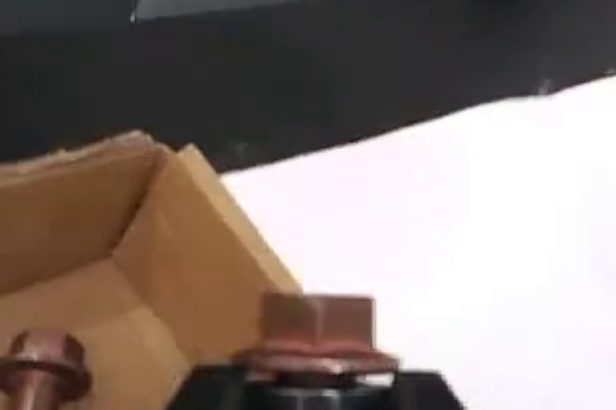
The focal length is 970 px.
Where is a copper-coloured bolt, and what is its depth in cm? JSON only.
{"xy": [40, 375], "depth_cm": 20.1}
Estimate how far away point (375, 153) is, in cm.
31.2
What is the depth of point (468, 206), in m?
0.312
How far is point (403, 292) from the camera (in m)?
0.278
